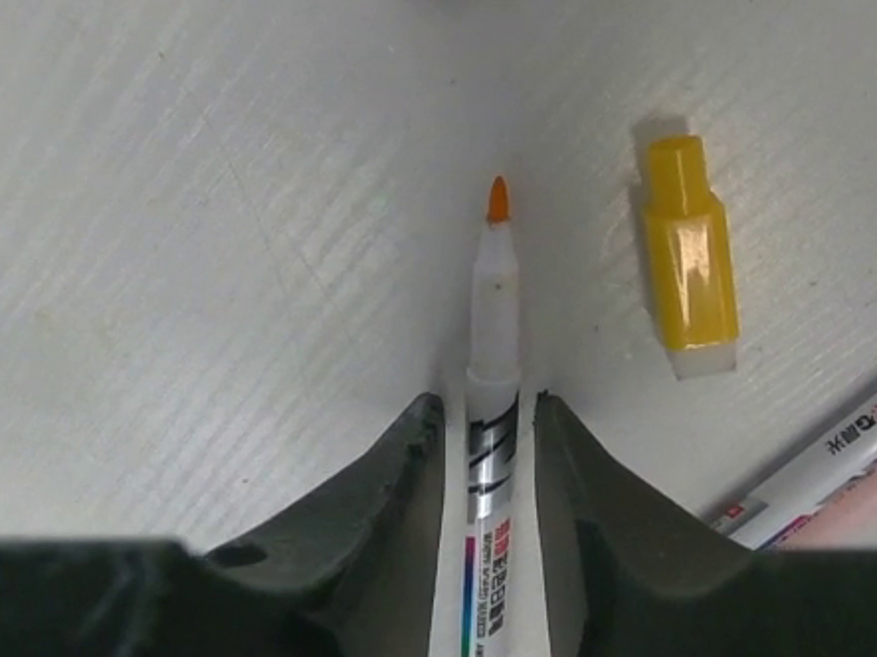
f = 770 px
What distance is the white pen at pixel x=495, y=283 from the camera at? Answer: 137 mm
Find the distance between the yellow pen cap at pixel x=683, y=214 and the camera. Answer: 122 mm
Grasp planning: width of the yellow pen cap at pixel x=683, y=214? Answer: 13 mm
